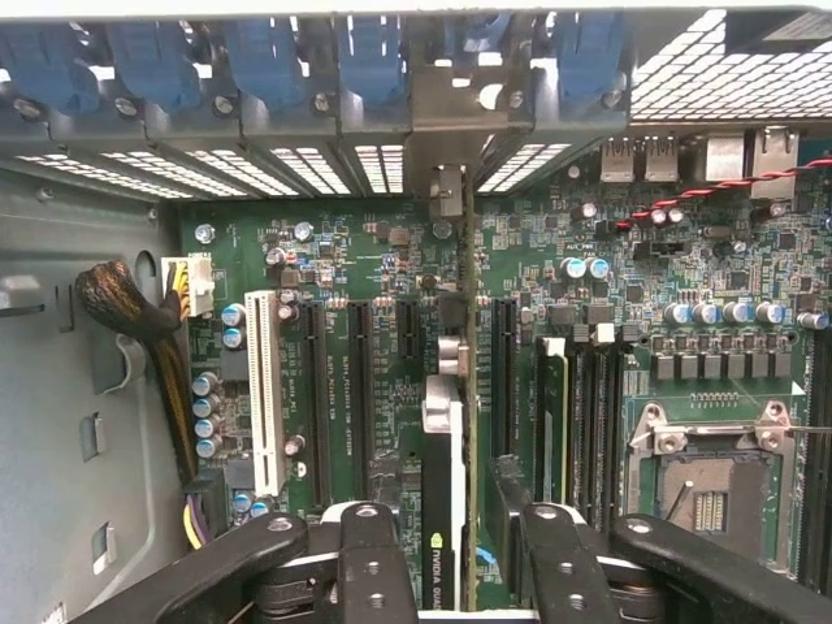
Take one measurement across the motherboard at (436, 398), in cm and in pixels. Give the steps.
Physical size ≈ 27.6 cm
Opposite edges: (196, 416), (811, 370)
Apparent size = √((811 − 196)² + (416 − 370)²) = 617 px
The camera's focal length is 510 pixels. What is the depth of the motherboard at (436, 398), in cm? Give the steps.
Depth = focal length × physical size ÷ apparent size = 510 × 27.6 ÷ 617 = 22.8 cm
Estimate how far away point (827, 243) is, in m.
0.224
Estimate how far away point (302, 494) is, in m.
0.233
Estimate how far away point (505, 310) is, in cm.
21.9
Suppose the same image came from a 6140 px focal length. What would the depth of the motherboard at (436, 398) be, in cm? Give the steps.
Depth = focal length × physical size ÷ apparent size = 6140 × 27.6 ÷ 617 = 274.7 cm
